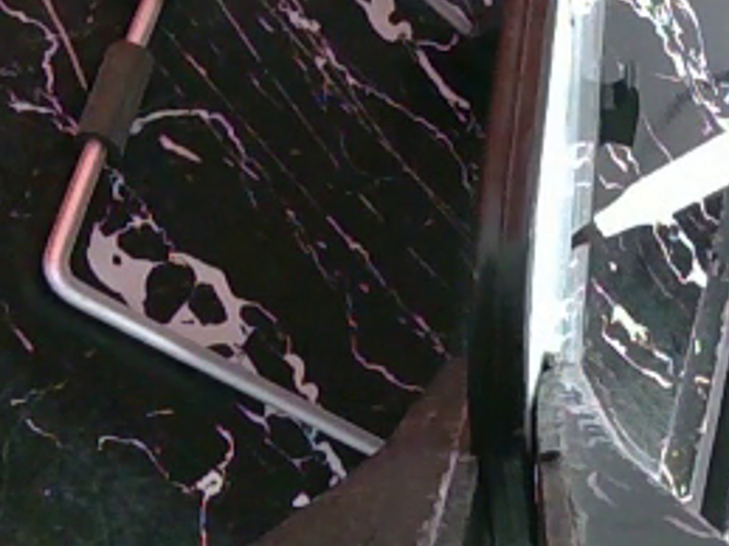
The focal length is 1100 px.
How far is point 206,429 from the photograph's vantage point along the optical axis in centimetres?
24.5

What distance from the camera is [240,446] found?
25.0cm

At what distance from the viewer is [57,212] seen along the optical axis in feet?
0.771

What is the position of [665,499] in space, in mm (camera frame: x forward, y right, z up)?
(95, 27, -20)

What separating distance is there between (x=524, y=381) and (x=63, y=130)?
0.518ft

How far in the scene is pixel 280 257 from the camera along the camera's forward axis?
0.274 m

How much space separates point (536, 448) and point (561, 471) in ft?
0.035

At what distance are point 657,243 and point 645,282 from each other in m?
0.024

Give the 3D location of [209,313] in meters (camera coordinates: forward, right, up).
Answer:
(0.255, -0.034, -0.009)

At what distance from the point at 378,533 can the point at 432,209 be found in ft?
0.775

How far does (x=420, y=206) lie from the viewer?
1.043 ft

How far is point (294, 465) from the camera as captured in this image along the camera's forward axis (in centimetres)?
25.9

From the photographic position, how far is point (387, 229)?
0.305 metres

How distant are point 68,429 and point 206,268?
5.1 centimetres

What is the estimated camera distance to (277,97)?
0.947 feet

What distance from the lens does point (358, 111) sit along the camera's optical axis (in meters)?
0.310

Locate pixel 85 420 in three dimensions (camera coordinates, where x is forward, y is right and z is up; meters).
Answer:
(0.226, -0.054, -0.029)
